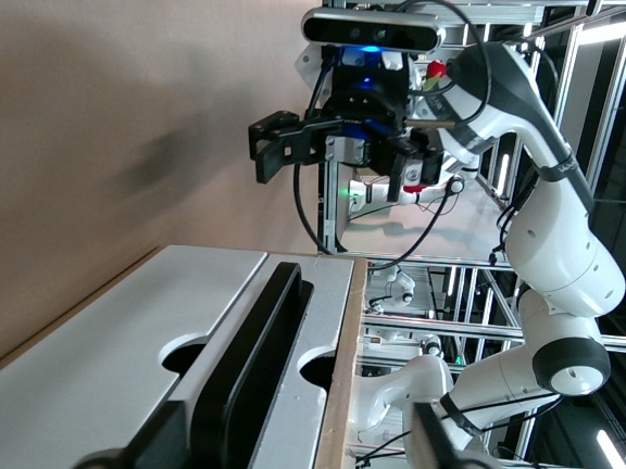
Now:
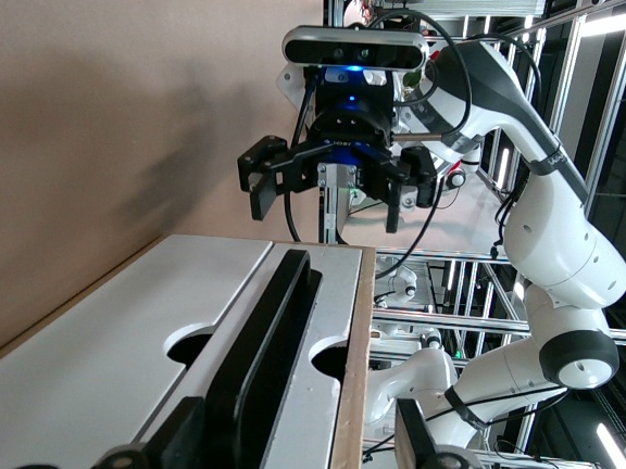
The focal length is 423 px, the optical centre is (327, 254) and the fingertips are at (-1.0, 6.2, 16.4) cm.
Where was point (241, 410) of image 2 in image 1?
[228, 417]
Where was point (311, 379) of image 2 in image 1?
[298, 388]
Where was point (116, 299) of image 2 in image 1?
[114, 309]
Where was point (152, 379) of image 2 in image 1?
[146, 388]
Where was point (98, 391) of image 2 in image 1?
[94, 400]
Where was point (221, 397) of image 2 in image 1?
[209, 405]
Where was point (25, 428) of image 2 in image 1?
[22, 436]
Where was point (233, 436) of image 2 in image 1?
[220, 443]
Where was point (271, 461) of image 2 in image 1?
[256, 467]
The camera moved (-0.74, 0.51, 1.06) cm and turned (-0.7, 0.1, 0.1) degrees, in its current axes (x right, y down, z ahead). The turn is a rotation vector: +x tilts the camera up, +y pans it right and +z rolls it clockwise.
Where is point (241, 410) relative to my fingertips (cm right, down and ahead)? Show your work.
In image 1: (228, 417)
Lens distortion: small
With the camera's turn undone = (228, 417) rotated by (0.7, -0.1, -0.1) degrees = (228, 411)
Disparity in x = 228 − 241 = -13 px
Pixels from centre = 228 − 327 = -99 px
Depth = (focal length × move right − pixels from centre × move ahead) ÷ disparity = (423 × (-0.74) − (-99) × 1.06) ÷ (-13) = (-313.02 − (-104.94)) ÷ (-13) = -208.08 ÷ (-13) = 16.0 cm
Right of the camera = (x − centre x) × depth ÷ focal length = (241 − 327) × 16.0 ÷ 423 = -3.3 cm
Down from the camera = (y − centre y) × depth ÷ focal length = (410 − 254) × 16.0 ÷ 423 = 5.9 cm
From the fingertips = (right, down, depth) − fingertips = (-3.3, 5.9, 16.0) − (-1.0, 6.2, 16.4) = (-2.3, -0.3, -0.4) cm
Between the fingers? maybe
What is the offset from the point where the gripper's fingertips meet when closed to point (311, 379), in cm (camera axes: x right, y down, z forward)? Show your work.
In image 1: (298, 388)
Lens distortion: small
With the camera's turn undone = (298, 388) rotated by (0.7, -0.1, -0.1) degrees = (298, 382)
Disparity in x = 298 − 311 = -13 px
Pixels from centre = 298 − 327 = -29 px
Depth = (focal length × move right − pixels from centre × move ahead) ÷ disparity = (423 × (-0.74) − (-29) × 1.06) ÷ (-13) = (-313.02 − (-30.74)) ÷ (-13) = -282.28 ÷ (-13) = 21.7 cm
Right of the camera = (x − centre x) × depth ÷ focal length = (311 − 327) × 21.7 ÷ 423 = -0.8 cm
Down from the camera = (y − centre y) × depth ÷ focal length = (379 − 254) × 21.7 ÷ 423 = 6.4 cm
From the fingertips = (right, down, depth) − fingertips = (-0.8, 6.4, 21.7) − (-1.0, 6.2, 16.4) = (0.2, 0.2, 5.3) cm
Between the fingers? no
